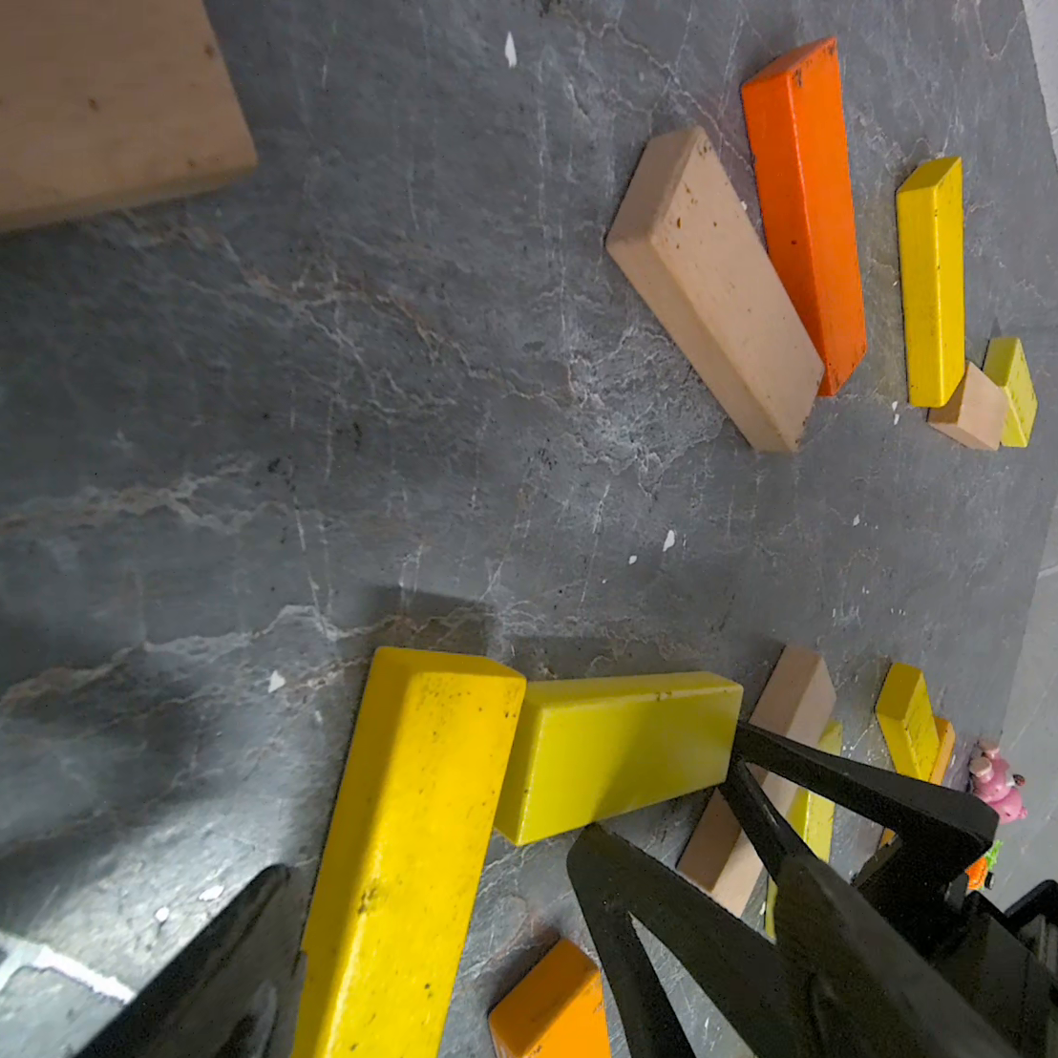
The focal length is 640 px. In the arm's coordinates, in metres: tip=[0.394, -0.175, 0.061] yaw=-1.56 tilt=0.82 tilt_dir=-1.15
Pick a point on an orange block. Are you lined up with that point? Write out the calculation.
Orange block: pixel (548, 1024)
Where the gripper would land, going straight down: (428, 825)
Offset right in the picture ≈ 0.036 m
Offset up in the picture ≈ -0.067 m
Picture right, in the arm's axes = (cos(yaw), sin(yaw)) = (cos(-1.56), sin(-1.56)) = (0.011, -1.000)
Picture up, in the arm's axes = (-sin(yaw), cos(yaw)) = (1.000, 0.011)
Move = offset right * picture right + offset up * picture up = 0.036 * (0.011, -1.000) + (-0.067) * (1.000, 0.011) = (-0.067, -0.037) m
New position = tip + move = (0.394, -0.175) + (-0.067, -0.037) = (0.327, -0.212) m
Length of the move = sqrt((-0.067)^2 + (-0.037)^2) = 0.077 m
Lined up (within 0.02 m)? 0.077 >= 0.02, so no
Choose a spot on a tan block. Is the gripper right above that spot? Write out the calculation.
Tan block: pixel (688, 252)
Where the gripper would land, going straight down: (428, 825)
Offset right in the picture ≈ 0.071 m
Offset up in the picture ≈ 0.102 m
Picture right, in the arm's axes = (cos(yaw), sin(yaw)) = (cos(-1.56), sin(-1.56)) = (0.011, -1.000)
Picture up, in the arm's axes = (-sin(yaw), cos(yaw)) = (1.000, 0.011)
Move = offset right * picture right + offset up * picture up = 0.071 * (0.011, -1.000) + 0.102 * (1.000, 0.011) = (0.103, -0.070) m
New position = tip + move = (0.394, -0.175) + (0.103, -0.070) = (0.497, -0.245) m
Length of the move = sqrt(0.103^2 + (-0.070)^2) = 0.125 m
Lined up (within 0.02 m)? 0.125 >= 0.02, so no
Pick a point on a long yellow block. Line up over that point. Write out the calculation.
Long yellow block: pixel (930, 201)
Where the gripper would land, going straight down: (428, 825)
Offset right in the picture ≈ 0.228 m
Offset up in the picture ≈ 0.145 m
Picture right, in the arm's axes = (cos(yaw), sin(yaw)) = (cos(-1.56), sin(-1.56)) = (0.011, -1.000)
Picture up, in the arm's axes = (-sin(yaw), cos(yaw)) = (1.000, 0.011)
Move = offset right * picture right + offset up * picture up = 0.228 * (0.011, -1.000) + 0.145 * (1.000, 0.011) = (0.148, -0.226) m
New position = tip + move = (0.394, -0.175) + (0.148, -0.226) = (0.542, -0.401) m
Length of the move = sqrt(0.148^2 + (-0.226)^2) = 0.270 m
Lined up before the move (within 0.02 m)? 0.270 >= 0.02, so no
